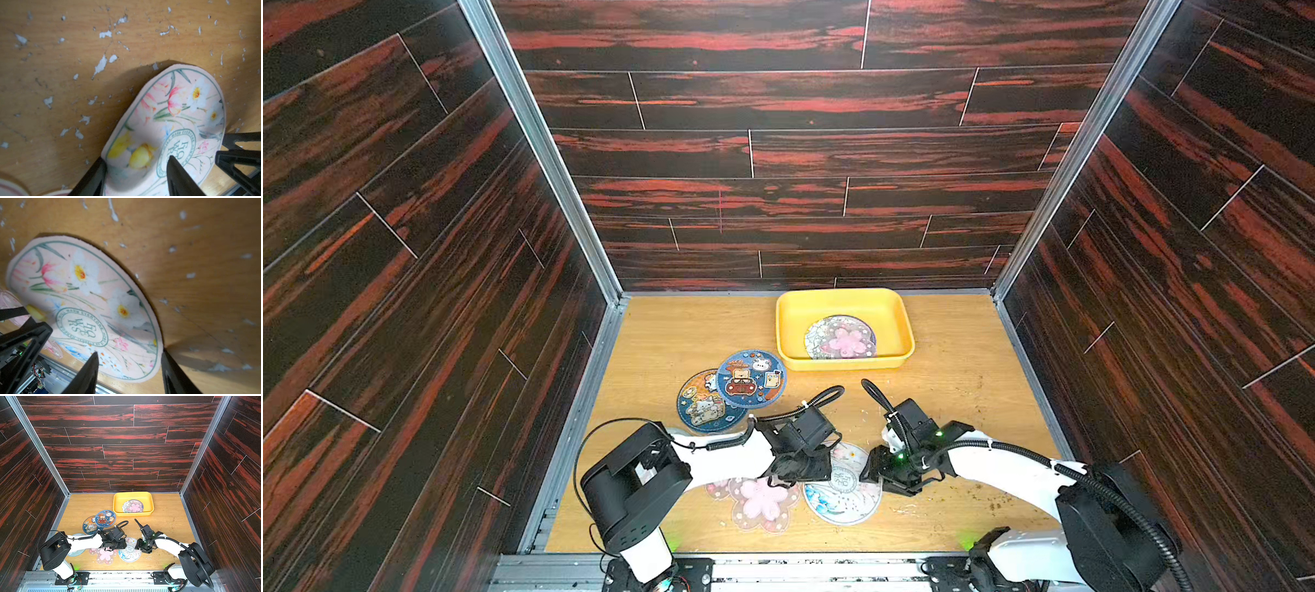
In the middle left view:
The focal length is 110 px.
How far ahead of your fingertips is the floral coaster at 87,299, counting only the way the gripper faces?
2.7 cm.
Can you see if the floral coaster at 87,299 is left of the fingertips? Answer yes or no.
Yes.
